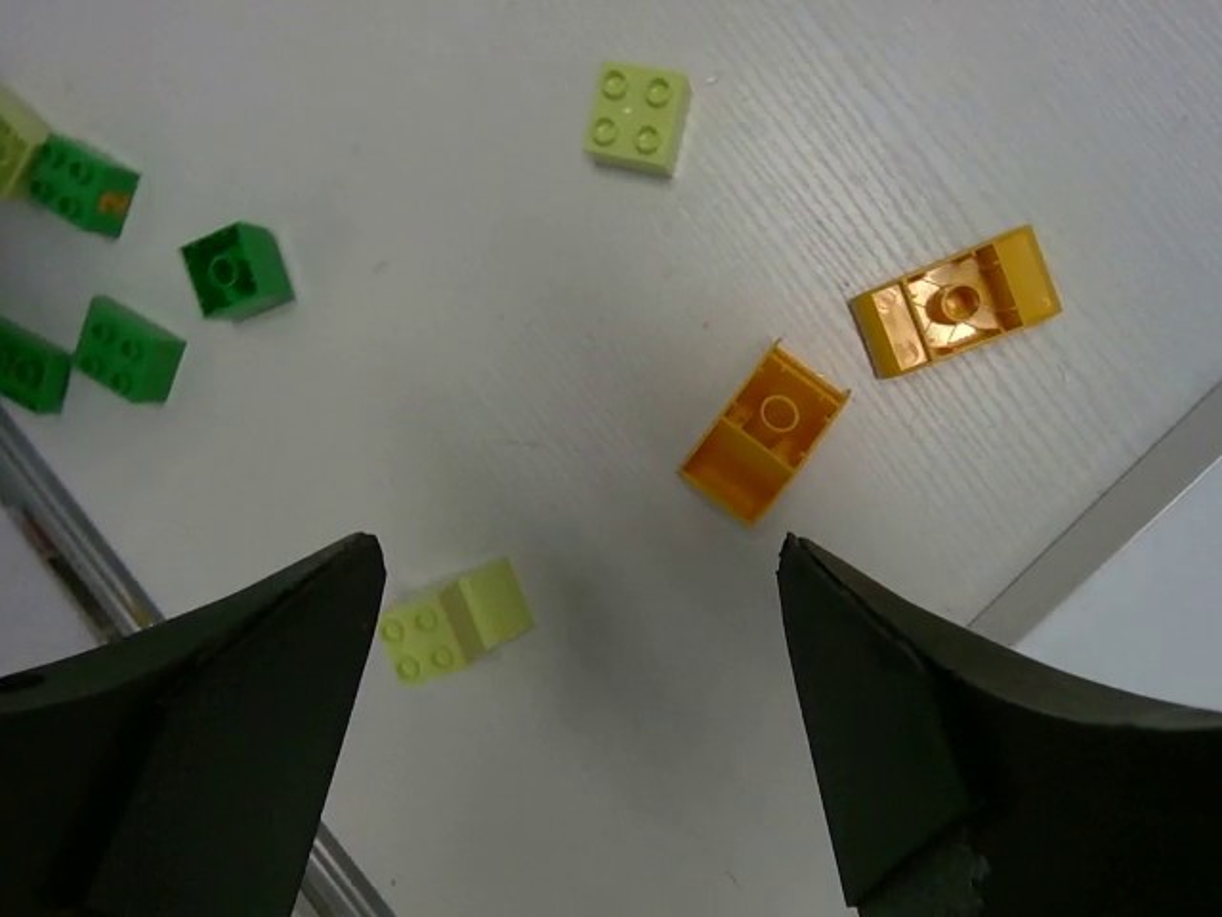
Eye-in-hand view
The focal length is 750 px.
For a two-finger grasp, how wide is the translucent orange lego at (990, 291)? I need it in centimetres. About 3.1 cm.
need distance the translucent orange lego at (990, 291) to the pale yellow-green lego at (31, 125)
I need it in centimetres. About 39.5 cm.
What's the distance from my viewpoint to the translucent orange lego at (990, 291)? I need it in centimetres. About 24.6 cm.
